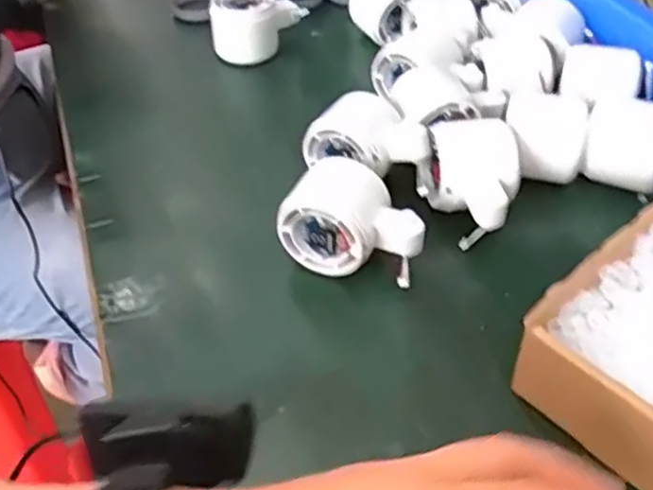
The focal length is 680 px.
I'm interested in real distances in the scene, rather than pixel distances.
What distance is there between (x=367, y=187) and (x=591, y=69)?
0.21 m

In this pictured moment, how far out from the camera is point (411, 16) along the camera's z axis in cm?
58.3

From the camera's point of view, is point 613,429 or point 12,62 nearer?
point 613,429

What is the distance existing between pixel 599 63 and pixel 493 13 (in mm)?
112

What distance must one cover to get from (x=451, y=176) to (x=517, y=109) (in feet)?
0.27

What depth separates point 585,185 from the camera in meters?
0.49

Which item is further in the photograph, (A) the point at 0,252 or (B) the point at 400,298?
(A) the point at 0,252

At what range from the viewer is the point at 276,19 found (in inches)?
23.82

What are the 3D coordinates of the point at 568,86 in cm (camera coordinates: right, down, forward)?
(17.5, -11.6, 49.9)

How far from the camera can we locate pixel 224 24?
23.69 inches

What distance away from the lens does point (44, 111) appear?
764mm

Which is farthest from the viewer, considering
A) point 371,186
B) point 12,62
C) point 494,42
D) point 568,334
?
point 12,62

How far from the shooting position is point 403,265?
420 millimetres

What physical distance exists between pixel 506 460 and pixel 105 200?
0.35m

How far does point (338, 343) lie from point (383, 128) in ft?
0.48

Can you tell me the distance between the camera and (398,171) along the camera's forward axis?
0.46 meters

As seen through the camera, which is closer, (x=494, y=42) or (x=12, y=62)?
(x=494, y=42)

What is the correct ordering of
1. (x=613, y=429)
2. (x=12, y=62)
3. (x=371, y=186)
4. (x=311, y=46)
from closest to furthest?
1. (x=613, y=429)
2. (x=371, y=186)
3. (x=311, y=46)
4. (x=12, y=62)

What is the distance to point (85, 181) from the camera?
0.50m

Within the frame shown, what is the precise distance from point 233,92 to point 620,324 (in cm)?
37.0

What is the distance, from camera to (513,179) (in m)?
0.44

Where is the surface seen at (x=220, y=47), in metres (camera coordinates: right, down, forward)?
(-0.097, -0.180, 0.610)

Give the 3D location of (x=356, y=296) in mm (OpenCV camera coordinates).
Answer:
(19, 32, 436)
